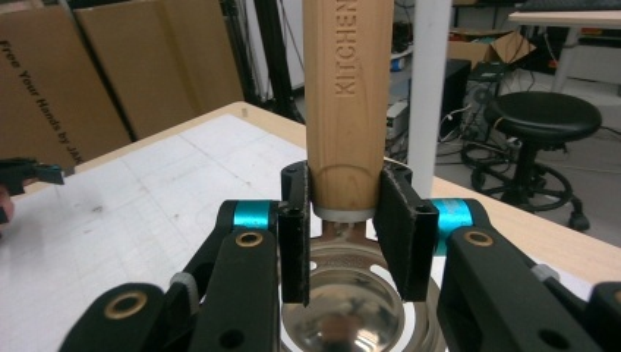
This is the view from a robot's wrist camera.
Q: Pixel (218, 112) further away than pixel (235, 250)? Answer yes or no.
A: Yes.
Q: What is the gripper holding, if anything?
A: It is holding a metal kitchen utensil by its wooden handle.
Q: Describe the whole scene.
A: A black gripper with blue bands holds a metal kitchen utensil by its wooden handle above a table with a white surface. Part of another black device is visible at the left edge, with cardboard boxes behind the table. A black round stool on casters stands on the floor to the right, near some cables and equipment.
Q: In terms of depth, which comes first from the camera: the wooden handle seen at (344, 94) or pixel (576, 207)?
A: The wooden handle seen at (344, 94).
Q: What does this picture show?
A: It shows a robotic gripper holding a wooden-handled metal kitchen utensil over a white-topped table in a cluttered workroom.
Q: So how far away from us is pixel (170, 49) in this picture? Round it.
A: About 76 inches.
